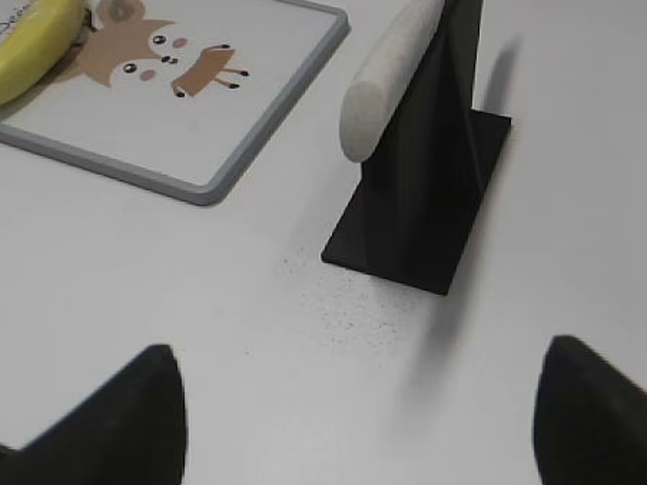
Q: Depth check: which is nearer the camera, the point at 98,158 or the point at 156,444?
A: the point at 156,444
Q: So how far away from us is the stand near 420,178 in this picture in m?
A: 0.381 metres
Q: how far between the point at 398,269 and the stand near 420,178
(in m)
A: 0.056 metres
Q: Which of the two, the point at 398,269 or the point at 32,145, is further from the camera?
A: the point at 32,145
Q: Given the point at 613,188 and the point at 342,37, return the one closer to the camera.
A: the point at 613,188
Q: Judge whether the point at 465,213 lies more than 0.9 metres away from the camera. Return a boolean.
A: false
